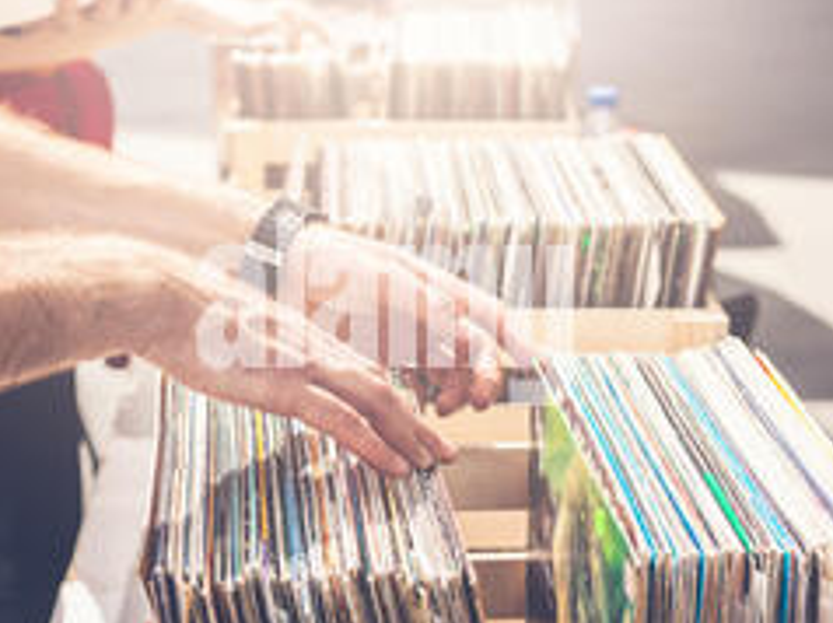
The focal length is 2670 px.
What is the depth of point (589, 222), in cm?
198.6
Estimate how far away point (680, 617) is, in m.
1.478
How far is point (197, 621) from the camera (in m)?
1.469
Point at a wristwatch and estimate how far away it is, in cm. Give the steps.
Location: (274, 243)
Opposite edges: (253, 285), (295, 204)
Apparent size = sqrt((295 - 253)**2 + (285 - 204)**2) = 91 px
Real size ~ 5.9 cm
Depth = focal length * real size / apparent size = 2670 * 5.9 / 91 = 173.1 cm
